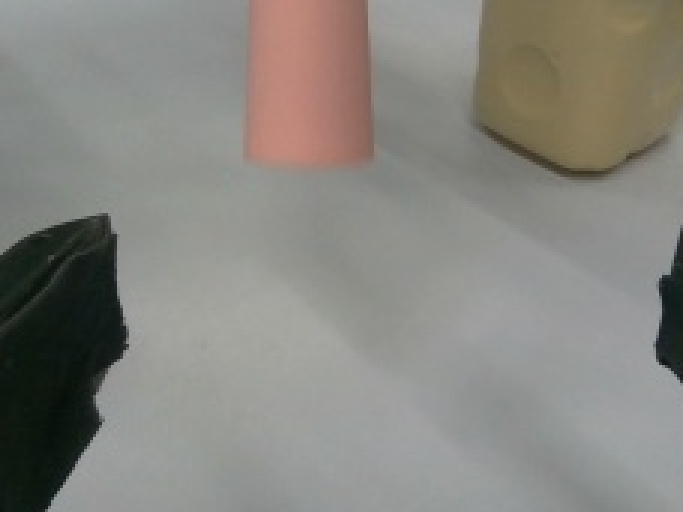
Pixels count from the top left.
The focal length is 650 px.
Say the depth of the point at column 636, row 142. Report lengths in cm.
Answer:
30.0
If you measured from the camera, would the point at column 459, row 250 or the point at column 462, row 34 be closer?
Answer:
point at column 459, row 250
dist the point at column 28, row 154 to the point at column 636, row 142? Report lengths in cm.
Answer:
30.0
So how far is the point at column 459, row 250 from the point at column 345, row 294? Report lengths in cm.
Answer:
5.3
